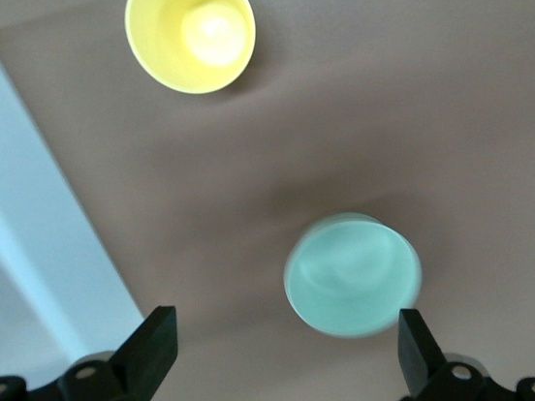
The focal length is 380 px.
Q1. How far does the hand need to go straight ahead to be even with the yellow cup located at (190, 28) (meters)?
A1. around 0.138 metres

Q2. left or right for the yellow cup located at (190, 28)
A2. left

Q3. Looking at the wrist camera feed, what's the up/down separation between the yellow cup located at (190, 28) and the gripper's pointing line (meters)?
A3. 0.162 metres up

